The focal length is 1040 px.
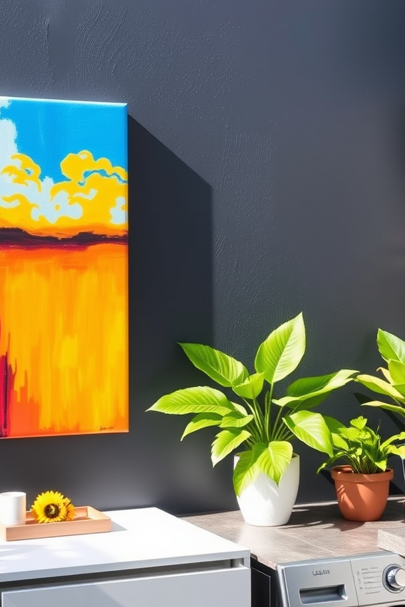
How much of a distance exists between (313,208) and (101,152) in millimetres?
710

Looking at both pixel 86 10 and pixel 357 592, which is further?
pixel 86 10

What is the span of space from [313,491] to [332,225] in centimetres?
81

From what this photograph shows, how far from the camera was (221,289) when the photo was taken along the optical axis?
3020 mm

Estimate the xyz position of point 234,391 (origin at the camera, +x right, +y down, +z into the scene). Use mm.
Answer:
(90, 250, 2921)

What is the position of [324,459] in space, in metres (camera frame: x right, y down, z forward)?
(0.37, 0.48, 3.15)

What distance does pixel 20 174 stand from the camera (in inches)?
106

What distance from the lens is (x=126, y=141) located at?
283 cm

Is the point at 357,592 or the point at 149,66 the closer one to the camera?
the point at 357,592

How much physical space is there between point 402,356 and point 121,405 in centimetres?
85

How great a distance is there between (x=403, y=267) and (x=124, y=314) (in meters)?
0.97

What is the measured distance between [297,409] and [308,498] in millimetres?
342

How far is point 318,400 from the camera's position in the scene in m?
2.98

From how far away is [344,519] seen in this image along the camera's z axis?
2921 millimetres

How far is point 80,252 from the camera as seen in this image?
277cm

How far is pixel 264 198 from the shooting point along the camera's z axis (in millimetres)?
3073

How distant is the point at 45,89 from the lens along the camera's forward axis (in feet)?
9.20

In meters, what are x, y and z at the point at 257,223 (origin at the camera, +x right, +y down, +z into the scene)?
(0.16, -0.24, 3.07)

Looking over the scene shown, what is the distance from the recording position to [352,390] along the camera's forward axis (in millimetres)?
3206

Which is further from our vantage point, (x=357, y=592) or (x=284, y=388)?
(x=284, y=388)

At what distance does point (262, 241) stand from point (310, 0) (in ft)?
2.44
